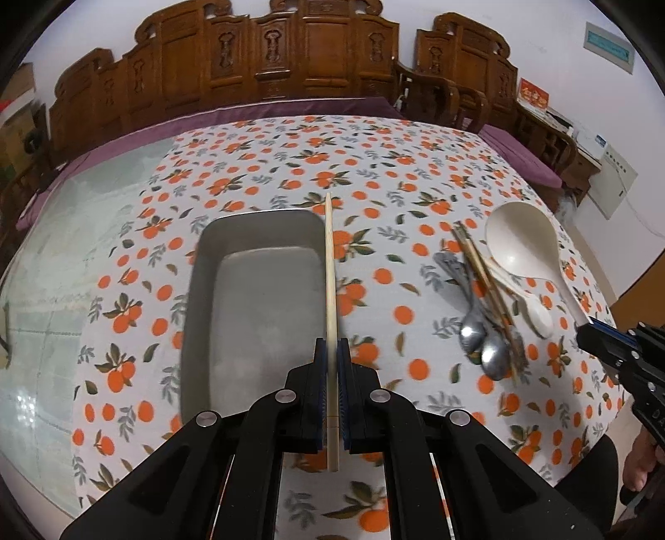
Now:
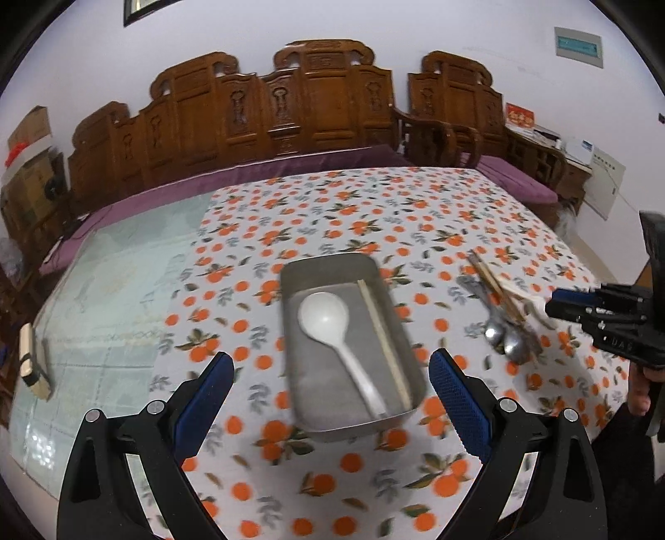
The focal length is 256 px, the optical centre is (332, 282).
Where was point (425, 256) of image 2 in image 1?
[399, 221]
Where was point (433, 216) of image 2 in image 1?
[418, 175]
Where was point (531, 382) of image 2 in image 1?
[506, 405]
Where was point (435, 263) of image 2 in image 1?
[410, 232]
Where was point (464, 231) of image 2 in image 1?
[454, 198]
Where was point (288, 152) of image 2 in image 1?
[275, 97]
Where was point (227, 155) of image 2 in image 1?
[210, 97]
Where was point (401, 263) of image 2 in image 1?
[366, 227]
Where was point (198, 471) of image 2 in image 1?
[115, 455]
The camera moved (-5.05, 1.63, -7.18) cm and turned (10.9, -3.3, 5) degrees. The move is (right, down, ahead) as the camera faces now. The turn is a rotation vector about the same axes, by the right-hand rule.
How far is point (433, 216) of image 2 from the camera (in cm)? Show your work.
Match in image 1: (418, 175)
Lens distortion: too large to triangulate
Depth by eye ≈ 48.9 cm
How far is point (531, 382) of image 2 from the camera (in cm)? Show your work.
Match in image 1: (506, 405)
Lens distortion: too large to triangulate
Depth by eye ≈ 22.8 cm
